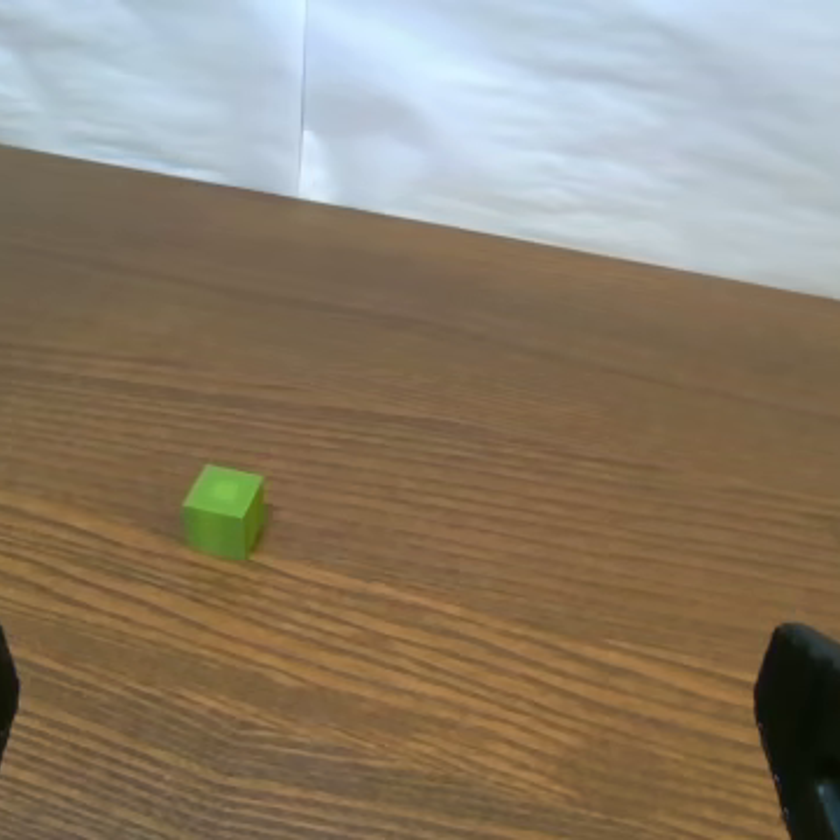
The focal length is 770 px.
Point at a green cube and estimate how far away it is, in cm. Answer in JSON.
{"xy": [227, 498], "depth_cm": 32.0}
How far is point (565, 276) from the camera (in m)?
0.580
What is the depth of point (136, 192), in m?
0.625
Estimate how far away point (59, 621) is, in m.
0.289
